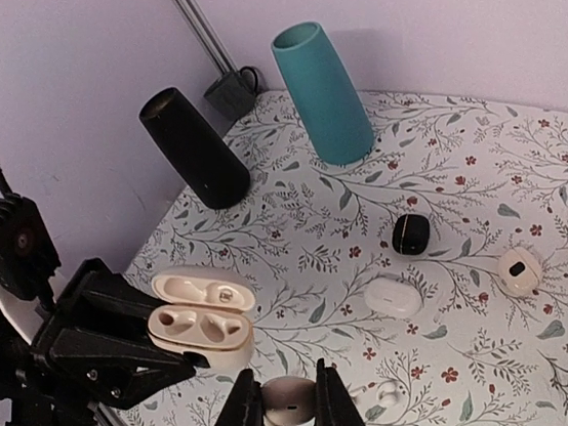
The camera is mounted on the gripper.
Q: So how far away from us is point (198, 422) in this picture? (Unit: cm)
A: 38.5 cm
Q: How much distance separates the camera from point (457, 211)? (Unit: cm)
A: 41.1 cm
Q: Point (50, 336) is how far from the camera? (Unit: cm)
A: 16.1 cm
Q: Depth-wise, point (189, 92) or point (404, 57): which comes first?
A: point (404, 57)
